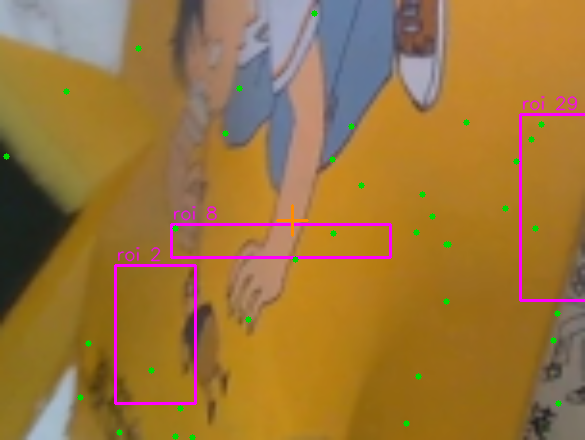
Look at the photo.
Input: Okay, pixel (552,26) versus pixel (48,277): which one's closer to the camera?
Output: pixel (552,26)
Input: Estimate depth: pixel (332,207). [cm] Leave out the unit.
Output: 11.8
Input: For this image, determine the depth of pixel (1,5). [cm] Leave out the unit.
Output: 26.7
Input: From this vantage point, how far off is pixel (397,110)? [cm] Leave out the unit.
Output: 10.6
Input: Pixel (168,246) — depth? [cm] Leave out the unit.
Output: 16.7
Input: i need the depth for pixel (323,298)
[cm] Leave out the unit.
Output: 11.9
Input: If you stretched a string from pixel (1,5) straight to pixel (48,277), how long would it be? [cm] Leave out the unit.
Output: 16.7
